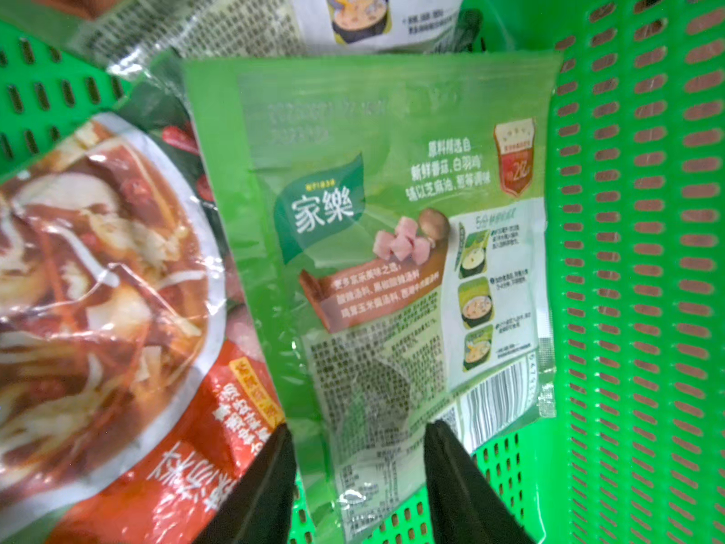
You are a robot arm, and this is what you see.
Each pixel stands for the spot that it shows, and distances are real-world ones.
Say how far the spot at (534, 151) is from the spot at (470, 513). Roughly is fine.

130 mm.

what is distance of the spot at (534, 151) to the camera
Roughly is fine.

133 mm.

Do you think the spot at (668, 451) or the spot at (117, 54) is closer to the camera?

The spot at (117, 54).

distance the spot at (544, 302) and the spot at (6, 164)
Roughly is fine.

215 mm.

